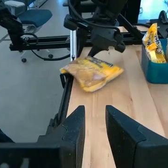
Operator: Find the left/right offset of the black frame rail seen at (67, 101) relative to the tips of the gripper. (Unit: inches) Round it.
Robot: left: 2 in
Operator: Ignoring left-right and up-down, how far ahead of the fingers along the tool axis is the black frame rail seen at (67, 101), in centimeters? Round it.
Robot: 24 cm
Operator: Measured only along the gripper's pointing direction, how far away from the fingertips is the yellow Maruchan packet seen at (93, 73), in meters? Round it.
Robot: 0.29 m
